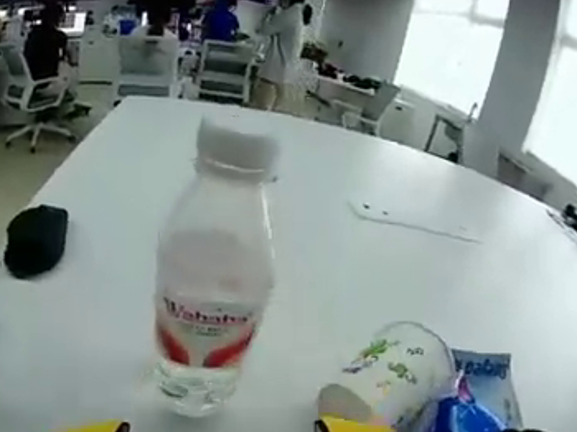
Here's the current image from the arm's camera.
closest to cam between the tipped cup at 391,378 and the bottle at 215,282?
the bottle
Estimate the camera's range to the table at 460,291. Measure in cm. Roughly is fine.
The table at 460,291 sits about 42cm away.
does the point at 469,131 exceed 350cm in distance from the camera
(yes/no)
no
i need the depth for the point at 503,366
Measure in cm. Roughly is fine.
28cm, roughly.
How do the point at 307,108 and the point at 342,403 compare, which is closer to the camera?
The point at 342,403.
